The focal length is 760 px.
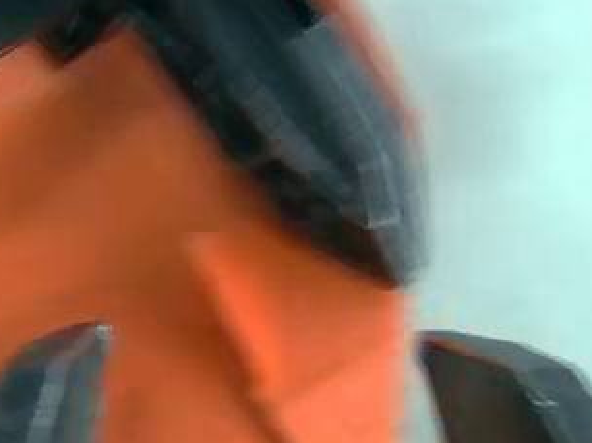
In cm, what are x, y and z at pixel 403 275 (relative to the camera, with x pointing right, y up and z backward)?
(2.1, -1.1, -15.1)

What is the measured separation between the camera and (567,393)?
0.252ft

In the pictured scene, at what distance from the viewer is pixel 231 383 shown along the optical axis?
13.6 cm

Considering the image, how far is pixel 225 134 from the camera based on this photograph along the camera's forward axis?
0.459 feet

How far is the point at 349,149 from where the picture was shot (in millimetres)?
137

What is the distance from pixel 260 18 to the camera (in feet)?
0.440

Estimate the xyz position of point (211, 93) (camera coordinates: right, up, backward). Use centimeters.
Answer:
(-1.5, 2.2, -13.4)

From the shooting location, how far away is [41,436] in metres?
0.067

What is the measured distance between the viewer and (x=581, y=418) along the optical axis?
73 millimetres

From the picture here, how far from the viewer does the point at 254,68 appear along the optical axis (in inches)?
5.14

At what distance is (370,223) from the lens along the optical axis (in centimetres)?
14.1

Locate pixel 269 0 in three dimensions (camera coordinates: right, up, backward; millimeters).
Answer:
(-5, 39, -137)
